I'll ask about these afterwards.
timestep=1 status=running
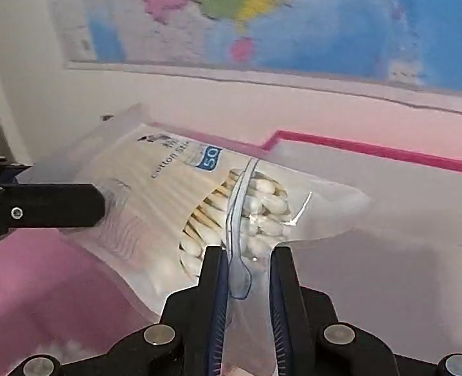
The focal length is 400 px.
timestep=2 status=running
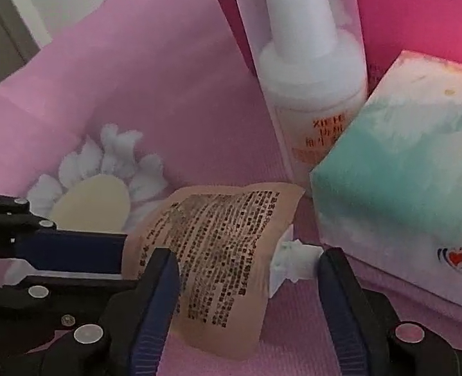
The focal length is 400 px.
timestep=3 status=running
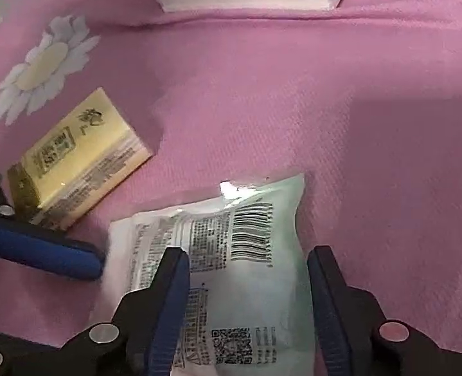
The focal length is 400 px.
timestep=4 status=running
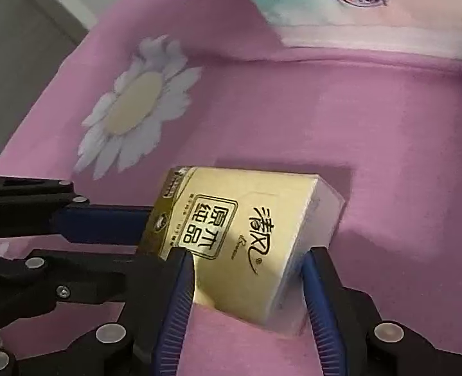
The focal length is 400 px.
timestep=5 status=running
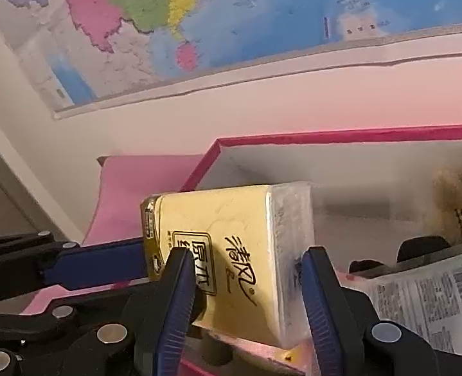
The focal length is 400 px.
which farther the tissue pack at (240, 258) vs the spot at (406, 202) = The spot at (406, 202)
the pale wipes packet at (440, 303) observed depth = 0.142 meters
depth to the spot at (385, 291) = 0.162 meters
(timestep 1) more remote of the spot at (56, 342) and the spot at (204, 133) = The spot at (204, 133)
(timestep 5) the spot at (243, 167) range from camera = 0.354 meters
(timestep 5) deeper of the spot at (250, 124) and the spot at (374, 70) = The spot at (250, 124)
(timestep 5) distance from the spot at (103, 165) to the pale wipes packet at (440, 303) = 0.578 meters
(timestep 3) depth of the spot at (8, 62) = 0.372 meters
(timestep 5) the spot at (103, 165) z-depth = 0.632 meters
